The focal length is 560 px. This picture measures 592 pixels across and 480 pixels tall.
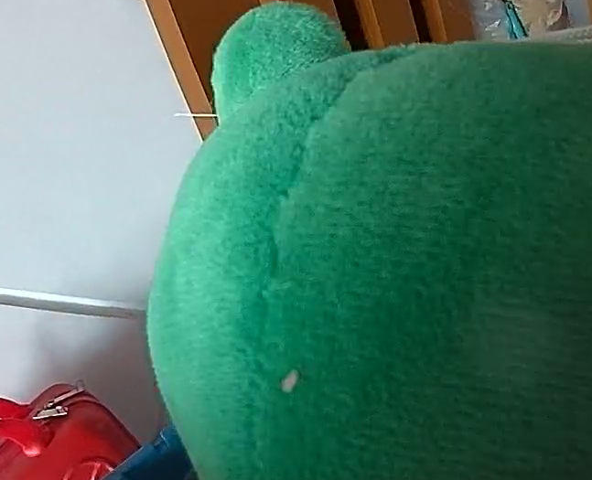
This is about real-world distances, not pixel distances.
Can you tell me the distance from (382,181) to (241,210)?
0.02 metres

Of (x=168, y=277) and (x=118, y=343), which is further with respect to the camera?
(x=118, y=343)

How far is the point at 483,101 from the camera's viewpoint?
0.07 m

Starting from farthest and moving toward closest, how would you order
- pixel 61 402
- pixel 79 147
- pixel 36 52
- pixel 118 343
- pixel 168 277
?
pixel 118 343 → pixel 79 147 → pixel 36 52 → pixel 61 402 → pixel 168 277

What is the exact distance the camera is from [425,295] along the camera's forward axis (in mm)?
62

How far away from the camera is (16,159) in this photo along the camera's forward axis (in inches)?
25.25

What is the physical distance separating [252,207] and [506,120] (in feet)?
0.11

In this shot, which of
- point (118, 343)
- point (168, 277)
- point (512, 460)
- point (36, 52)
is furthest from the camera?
point (118, 343)

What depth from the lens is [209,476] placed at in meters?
0.07

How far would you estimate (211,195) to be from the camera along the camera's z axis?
0.08m

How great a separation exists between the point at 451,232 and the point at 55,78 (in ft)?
2.32

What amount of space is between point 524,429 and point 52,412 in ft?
1.96

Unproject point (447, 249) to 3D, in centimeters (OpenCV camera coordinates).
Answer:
(1.7, 0.1, 6.2)

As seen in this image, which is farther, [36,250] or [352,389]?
[36,250]

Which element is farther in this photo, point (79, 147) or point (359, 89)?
point (79, 147)

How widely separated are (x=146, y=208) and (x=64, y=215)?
0.396 ft

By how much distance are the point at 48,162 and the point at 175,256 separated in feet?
2.20

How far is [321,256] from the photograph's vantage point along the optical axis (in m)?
0.07

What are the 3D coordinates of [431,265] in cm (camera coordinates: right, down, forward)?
(1.5, 0.3, 6.2)

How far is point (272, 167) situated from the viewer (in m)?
0.07

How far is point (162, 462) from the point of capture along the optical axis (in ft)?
1.23

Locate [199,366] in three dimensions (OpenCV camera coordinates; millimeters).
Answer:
(-13, 17, 74)

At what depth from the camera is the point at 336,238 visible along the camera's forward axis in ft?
0.22
